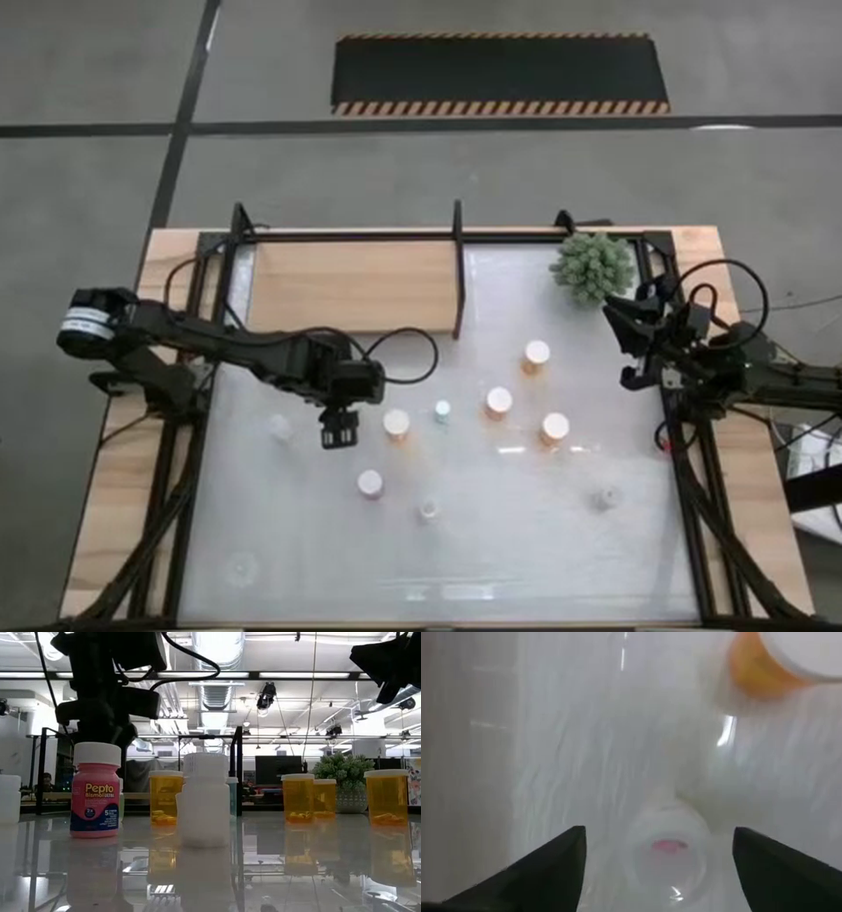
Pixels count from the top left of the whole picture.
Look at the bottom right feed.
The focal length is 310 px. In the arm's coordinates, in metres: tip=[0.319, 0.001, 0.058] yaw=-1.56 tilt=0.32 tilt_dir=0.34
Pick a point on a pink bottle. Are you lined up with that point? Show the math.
Pink bottle: pixel (665, 849)
Spot straight below the gripper: (664, 811)
Error right in the image: about 0.001 m
Error up in the image: about -0.023 m
Image right, in the arm's axes = (cos(yaw), sin(yaw)) = (cos(-1.56), sin(-1.56)) = (0.011, -1.000)
Image up, in the arm's axes = (-sin(yaw), cos(yaw)) = (1.000, 0.011)
Move = error right * image right + error up * image up = 0.001 * (0.011, -1.000) + (-0.023) * (1.000, 0.011) = (-0.023, -0.001) m
Goal = tip + move = (0.319, 0.001) + (-0.023, -0.001) = (0.296, 0.000) m
Distance to move = sqrt((-0.023)^2 + (-0.001)^2) = 0.023 m
Lined up (within 0.02 m)? 0.023 >= 0.02, so no
